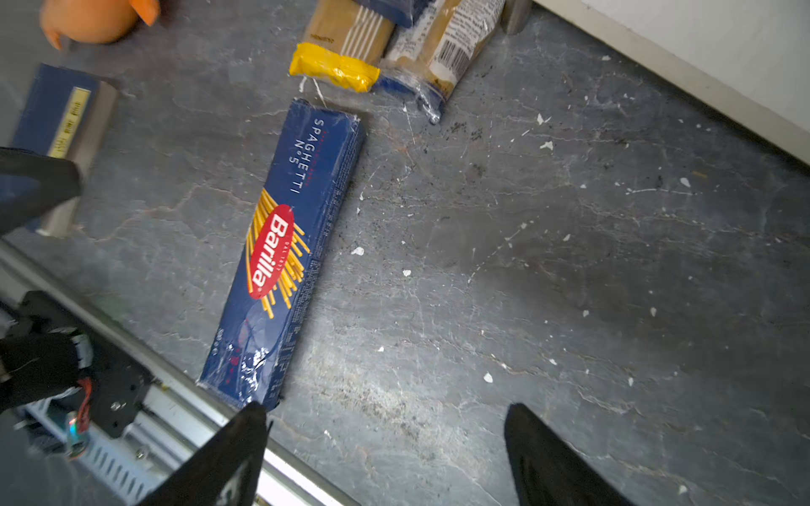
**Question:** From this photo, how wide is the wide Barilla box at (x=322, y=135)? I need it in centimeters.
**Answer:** Around 7.1 cm, I'd say.

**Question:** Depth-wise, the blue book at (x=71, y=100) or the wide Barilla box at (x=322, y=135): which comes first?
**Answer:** The wide Barilla box sits closer.

